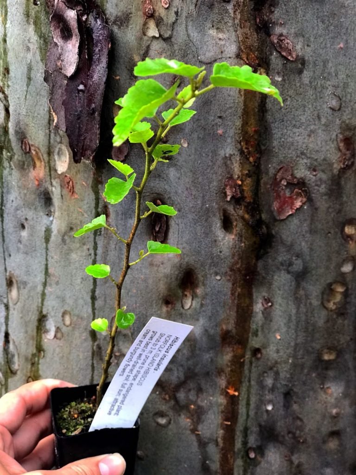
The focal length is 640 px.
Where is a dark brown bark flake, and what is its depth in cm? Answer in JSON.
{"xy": [283, 46], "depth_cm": 45.3}
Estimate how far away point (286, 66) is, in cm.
45.6
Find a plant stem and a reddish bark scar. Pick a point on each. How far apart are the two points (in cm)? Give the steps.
Plant stem: at (134, 228), depth ≈ 41.6 cm
Reddish bark scar: at (282, 195), depth ≈ 47.4 cm
Offset in the image plane ≈ 10.9 cm
Depth offset = 47.4 − 41.6 = 5.8 cm
Distance = √(offset in the image plane² + depth offset²) = √(10.9² + 5.8²) = 12.3 cm
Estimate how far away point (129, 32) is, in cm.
46.9
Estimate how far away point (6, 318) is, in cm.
58.2
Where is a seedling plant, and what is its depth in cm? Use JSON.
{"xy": [155, 153], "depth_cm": 41.4}
